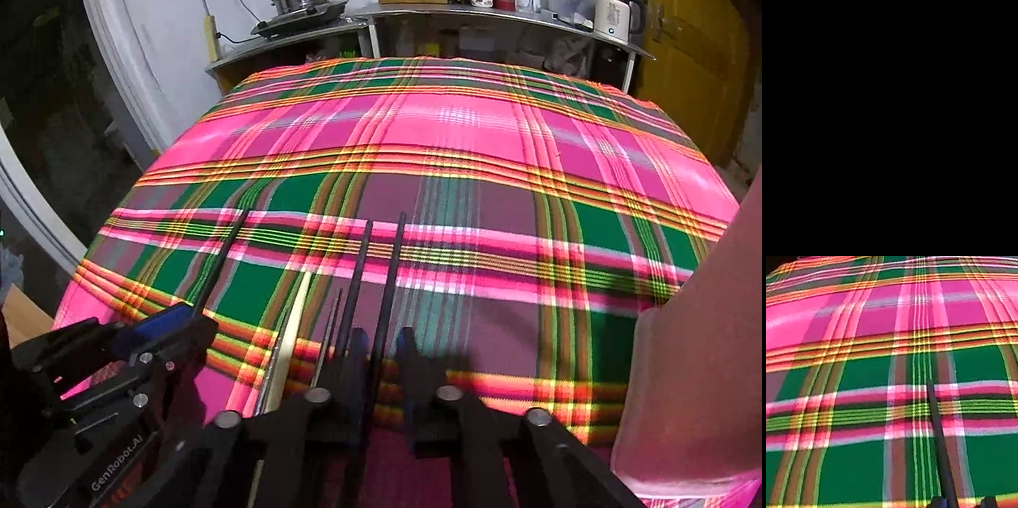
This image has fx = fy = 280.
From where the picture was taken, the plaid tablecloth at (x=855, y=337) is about 230mm away.
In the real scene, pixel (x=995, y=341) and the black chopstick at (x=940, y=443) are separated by 99mm, point to point.
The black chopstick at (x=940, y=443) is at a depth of 143mm.
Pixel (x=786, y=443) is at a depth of 159mm.
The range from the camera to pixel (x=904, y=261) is 387mm.
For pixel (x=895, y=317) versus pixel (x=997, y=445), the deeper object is pixel (x=895, y=317).
